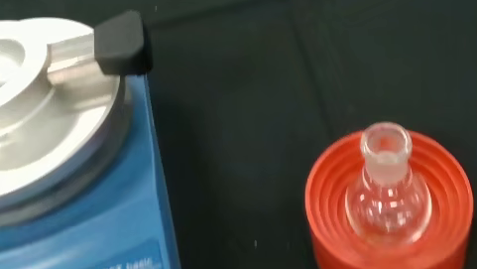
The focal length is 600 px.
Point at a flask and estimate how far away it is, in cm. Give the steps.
Pixel: (389, 192)
Opposite edges: (347, 192), (423, 179)
Apparent size = sqrt((423 - 347)^2 + (192 - 179)^2) = 77 px
Actual size: about 4.4 cm
Distance = focal length * actual size / apparent size = 600 * 4.4 / 77 = 34.3 cm
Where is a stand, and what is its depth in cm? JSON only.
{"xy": [393, 267], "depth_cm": 32.1}
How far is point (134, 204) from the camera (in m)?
0.348
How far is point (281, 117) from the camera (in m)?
0.457
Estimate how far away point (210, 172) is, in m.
0.430
